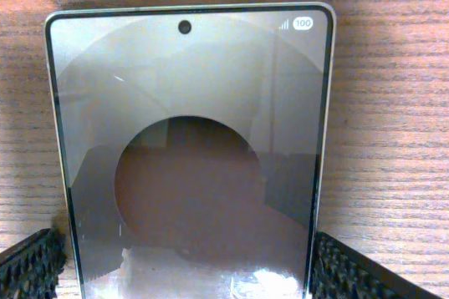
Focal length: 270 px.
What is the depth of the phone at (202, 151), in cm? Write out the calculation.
Physical size ≈ 8.3 cm
Endpoints: (59, 151), (323, 151)
Size in the image = 323 − 59 = 264 px
Depth = focal length × physical size / size in the image = 270 × 8.3 / 264 = 8.5 cm
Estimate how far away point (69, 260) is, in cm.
10.1
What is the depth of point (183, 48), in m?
0.076
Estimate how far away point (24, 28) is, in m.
0.082
